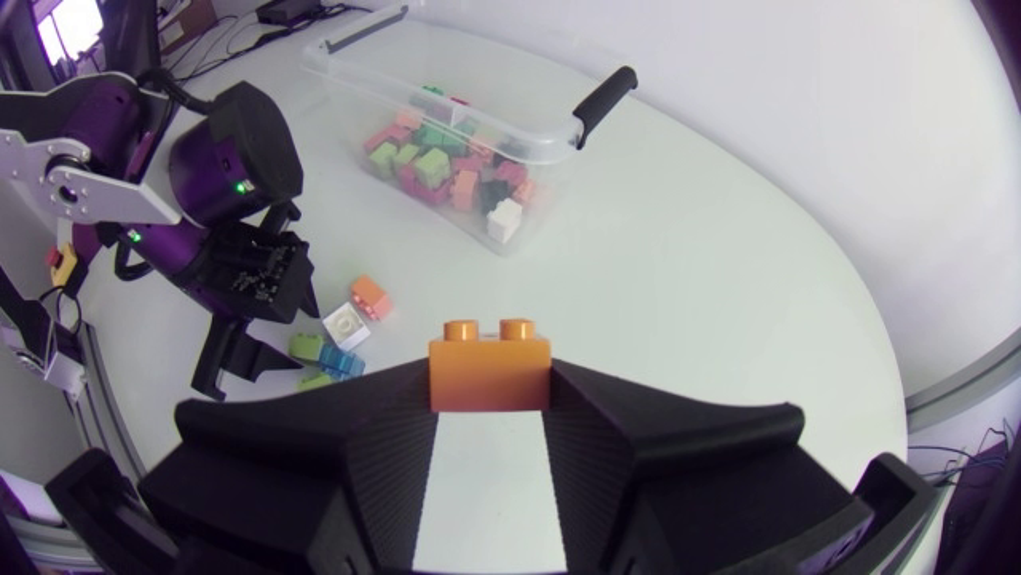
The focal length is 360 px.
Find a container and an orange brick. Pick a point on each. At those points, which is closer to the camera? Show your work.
Container: at (466, 114), depth: about 21.3 cm
Orange brick: at (487, 368), depth: about 9.2 cm
Depths: 9.2 < 21.3
Answer: orange brick
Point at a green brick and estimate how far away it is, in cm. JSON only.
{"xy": [380, 158], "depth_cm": 36.8}
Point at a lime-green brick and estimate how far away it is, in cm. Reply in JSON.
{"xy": [307, 344], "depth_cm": 28.1}
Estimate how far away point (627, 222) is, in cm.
40.2
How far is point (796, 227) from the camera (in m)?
0.43
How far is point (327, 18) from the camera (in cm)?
71.5
